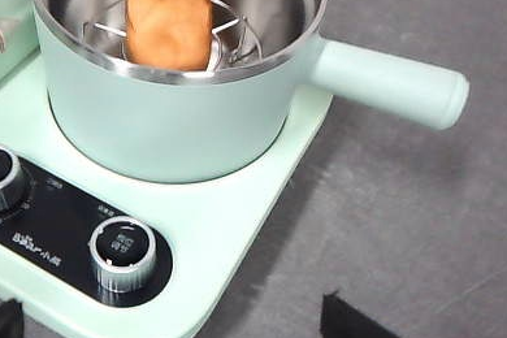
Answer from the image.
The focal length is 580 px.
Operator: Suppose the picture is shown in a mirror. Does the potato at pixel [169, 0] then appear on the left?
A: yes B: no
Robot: B
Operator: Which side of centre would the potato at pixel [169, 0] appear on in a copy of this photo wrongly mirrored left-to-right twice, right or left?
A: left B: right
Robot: A
